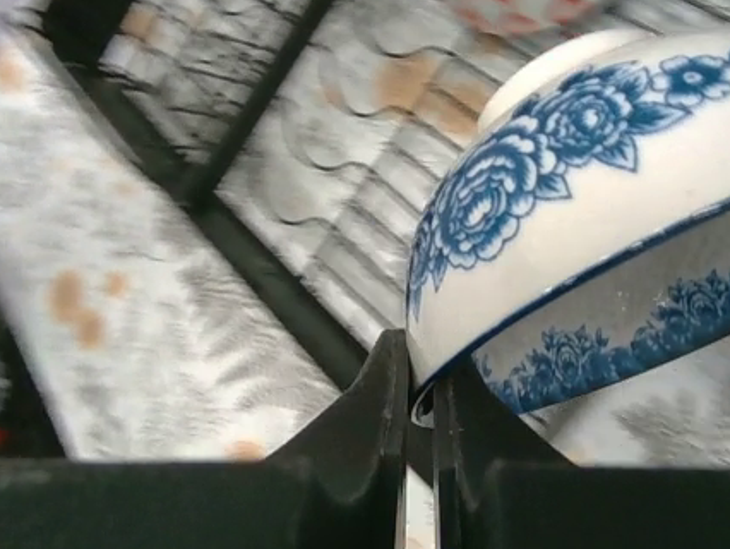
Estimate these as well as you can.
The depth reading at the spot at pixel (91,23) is 45.0 cm.
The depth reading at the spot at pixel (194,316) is 43.2 cm.
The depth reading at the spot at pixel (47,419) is 50.1 cm.
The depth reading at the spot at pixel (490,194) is 10.5 cm.
